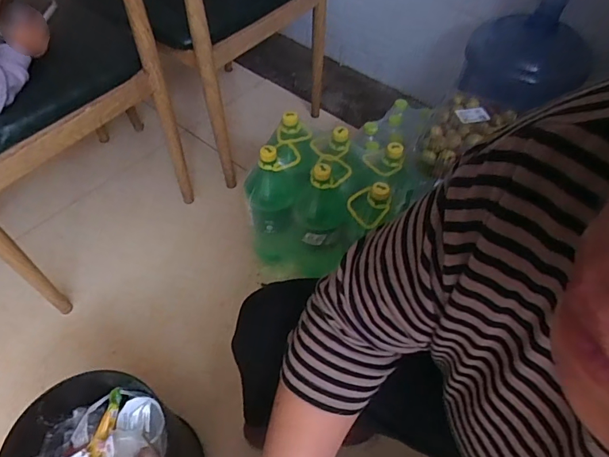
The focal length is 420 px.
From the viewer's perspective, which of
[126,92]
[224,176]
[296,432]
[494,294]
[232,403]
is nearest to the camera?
[494,294]

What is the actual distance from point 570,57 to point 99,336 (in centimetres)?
114.2

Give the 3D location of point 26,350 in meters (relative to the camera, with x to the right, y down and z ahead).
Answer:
(-0.581, 0.255, 0.882)

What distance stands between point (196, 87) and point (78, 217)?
0.467 m

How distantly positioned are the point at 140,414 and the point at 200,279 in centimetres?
38.4

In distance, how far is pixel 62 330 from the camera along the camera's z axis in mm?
903

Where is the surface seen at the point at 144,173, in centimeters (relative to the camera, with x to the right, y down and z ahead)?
(-46.2, -15.7, 121.6)

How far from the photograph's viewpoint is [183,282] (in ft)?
3.253

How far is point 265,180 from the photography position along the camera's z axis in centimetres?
82.4

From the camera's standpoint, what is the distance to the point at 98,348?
0.871 m

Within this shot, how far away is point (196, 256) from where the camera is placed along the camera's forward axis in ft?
3.418

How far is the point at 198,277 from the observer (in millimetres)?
999

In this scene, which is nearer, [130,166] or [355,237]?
[355,237]

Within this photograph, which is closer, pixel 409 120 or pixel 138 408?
pixel 138 408

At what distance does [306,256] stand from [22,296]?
0.652 metres

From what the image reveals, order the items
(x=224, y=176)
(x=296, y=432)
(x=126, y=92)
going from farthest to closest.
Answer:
1. (x=224, y=176)
2. (x=126, y=92)
3. (x=296, y=432)

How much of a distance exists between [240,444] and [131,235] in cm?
58.1

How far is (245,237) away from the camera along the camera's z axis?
1.058 metres

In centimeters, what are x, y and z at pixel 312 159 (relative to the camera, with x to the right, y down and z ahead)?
(1.5, -13.1, 80.8)

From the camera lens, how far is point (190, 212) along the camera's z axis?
1.127m

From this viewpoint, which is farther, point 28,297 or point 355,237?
point 28,297

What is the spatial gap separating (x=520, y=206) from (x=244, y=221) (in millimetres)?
915

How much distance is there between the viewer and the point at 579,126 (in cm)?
20.1
